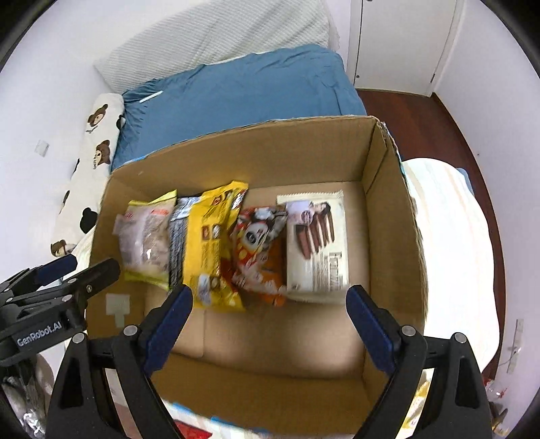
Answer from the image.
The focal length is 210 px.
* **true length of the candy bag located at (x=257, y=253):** 4 inches
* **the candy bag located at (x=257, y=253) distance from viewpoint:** 9 inches
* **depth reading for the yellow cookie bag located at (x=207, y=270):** 9 inches
